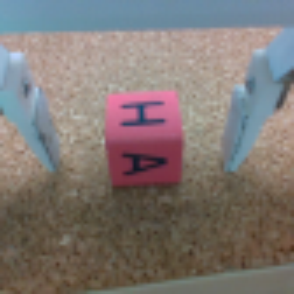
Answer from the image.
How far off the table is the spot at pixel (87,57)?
0.0cm
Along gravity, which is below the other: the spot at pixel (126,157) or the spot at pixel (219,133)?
The spot at pixel (219,133)
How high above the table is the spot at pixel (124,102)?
3.7cm
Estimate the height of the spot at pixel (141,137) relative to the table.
3.5cm
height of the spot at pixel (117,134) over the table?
3.5cm
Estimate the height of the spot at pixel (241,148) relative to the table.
2.2cm
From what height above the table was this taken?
15.6cm
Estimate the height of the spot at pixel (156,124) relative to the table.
3.6cm
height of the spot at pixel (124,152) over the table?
2.8cm
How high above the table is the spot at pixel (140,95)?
3.7cm
